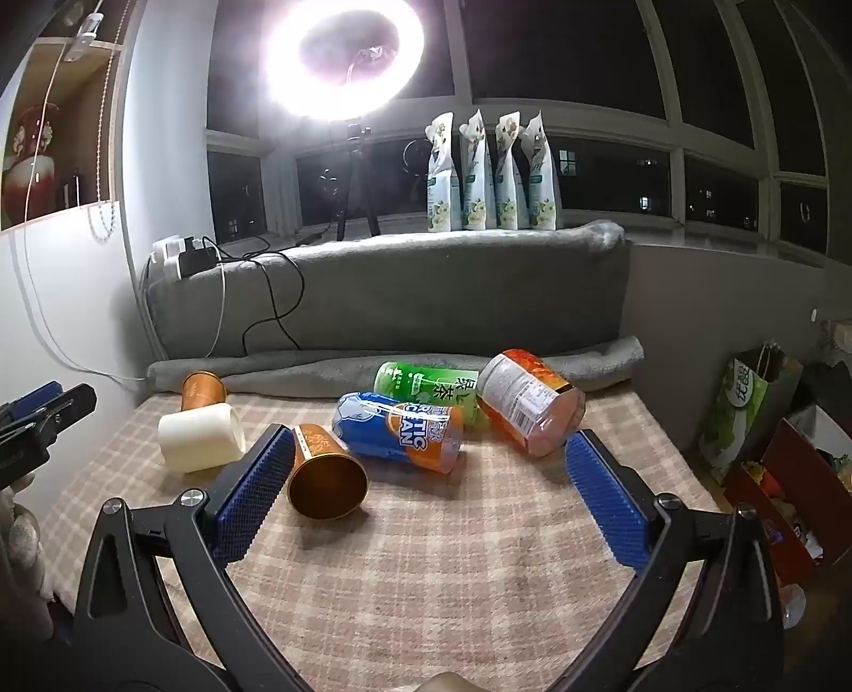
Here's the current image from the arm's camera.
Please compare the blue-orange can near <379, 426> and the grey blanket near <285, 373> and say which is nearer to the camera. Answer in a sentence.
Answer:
The blue-orange can is closest.
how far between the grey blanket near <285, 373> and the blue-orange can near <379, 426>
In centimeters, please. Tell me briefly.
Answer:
22 centimeters
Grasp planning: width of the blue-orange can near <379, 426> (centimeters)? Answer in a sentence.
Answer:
I'd say 6 centimeters.
